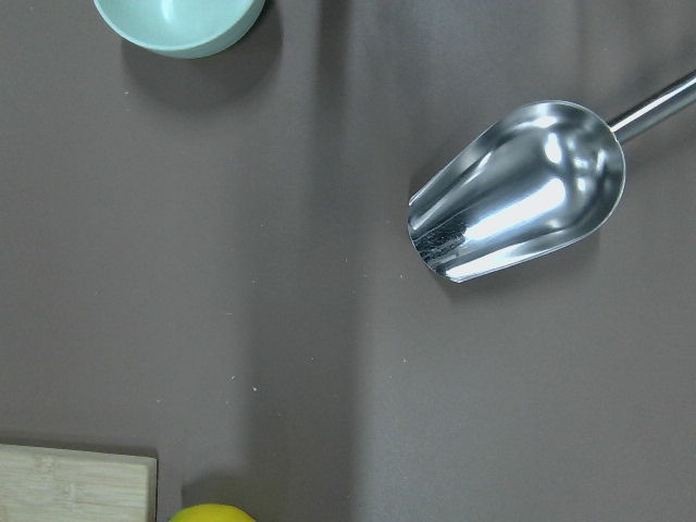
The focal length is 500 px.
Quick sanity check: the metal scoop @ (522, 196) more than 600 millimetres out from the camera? no
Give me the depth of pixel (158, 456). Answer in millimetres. It's 399 millimetres away.
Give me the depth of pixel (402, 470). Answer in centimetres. Looks like 37.7 centimetres.
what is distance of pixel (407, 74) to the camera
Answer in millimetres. Depth: 387 millimetres.
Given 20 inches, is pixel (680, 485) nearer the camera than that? yes
